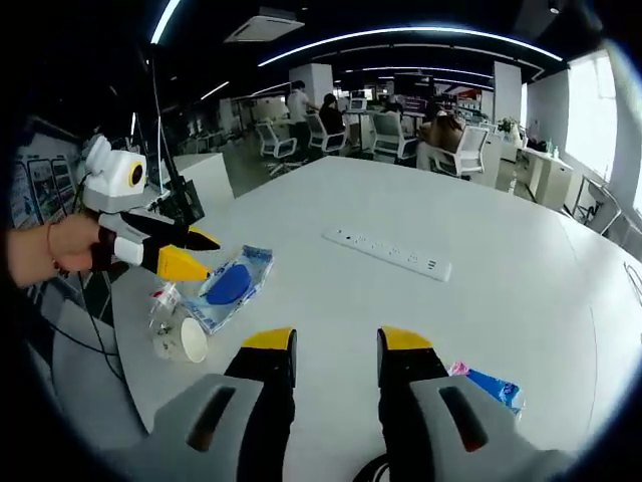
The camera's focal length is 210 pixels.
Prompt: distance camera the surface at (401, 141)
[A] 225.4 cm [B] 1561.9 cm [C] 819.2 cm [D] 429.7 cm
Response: [A]

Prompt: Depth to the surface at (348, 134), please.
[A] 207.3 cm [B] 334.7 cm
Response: [B]

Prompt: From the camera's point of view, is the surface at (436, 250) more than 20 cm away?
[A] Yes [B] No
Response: [A]

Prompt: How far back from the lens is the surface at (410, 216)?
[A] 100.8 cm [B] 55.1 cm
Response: [B]

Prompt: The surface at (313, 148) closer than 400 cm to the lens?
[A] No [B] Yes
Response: [B]

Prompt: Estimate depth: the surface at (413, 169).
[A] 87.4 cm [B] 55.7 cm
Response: [A]

